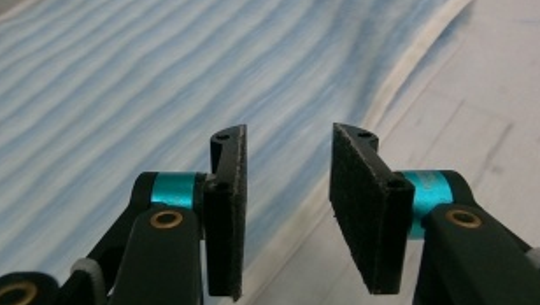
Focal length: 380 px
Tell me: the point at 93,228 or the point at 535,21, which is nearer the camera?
the point at 93,228
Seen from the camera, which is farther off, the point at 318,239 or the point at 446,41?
the point at 446,41
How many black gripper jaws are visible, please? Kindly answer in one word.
Two
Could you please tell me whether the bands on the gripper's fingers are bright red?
No, they are teal.
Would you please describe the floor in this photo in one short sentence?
The floor is pale, with a light grey wood-like look.
